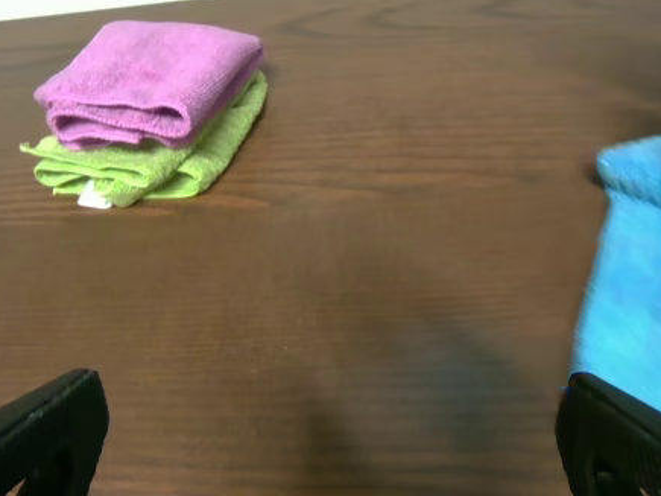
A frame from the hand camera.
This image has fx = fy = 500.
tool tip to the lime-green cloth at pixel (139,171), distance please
0.250 m
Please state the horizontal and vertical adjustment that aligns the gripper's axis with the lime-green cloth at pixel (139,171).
left: 0.117 m / down: 0.034 m
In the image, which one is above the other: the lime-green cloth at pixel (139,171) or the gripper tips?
the lime-green cloth at pixel (139,171)
